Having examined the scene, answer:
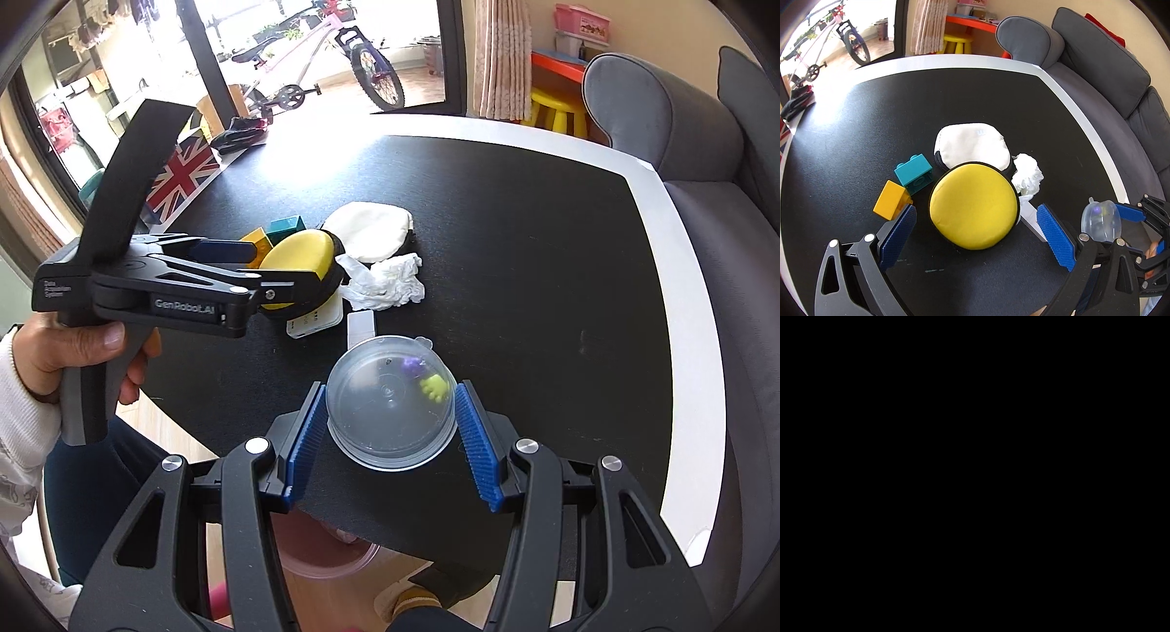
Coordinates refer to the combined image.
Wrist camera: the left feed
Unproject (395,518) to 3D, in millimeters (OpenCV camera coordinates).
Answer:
(4, 117, 145)

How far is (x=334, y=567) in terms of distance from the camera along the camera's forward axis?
0.336 meters

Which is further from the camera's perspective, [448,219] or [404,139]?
[404,139]

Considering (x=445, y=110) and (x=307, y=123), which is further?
(x=445, y=110)

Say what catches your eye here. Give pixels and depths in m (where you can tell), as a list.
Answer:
- small white box (360, 325): 0.207 m
- clear plastic cup (390, 401)
- pink bin (326, 553): 0.407 m

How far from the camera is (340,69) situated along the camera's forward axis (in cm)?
207.8

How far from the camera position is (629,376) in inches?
6.37

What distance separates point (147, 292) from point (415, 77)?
105.65 inches

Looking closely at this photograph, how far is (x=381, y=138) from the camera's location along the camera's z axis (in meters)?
0.387

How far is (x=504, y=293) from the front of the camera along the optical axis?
21.5 centimetres

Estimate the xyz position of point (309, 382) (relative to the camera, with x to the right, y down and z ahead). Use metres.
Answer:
(-0.055, 0.046, 0.200)

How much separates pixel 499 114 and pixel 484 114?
0.221 ft

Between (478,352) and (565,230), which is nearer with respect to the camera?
(478,352)

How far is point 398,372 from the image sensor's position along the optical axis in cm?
11.5

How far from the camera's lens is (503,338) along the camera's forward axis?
0.644 ft

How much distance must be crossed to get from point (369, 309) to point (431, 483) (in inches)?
4.89

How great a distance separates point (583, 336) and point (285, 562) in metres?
0.478

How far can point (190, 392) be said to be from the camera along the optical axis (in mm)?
208
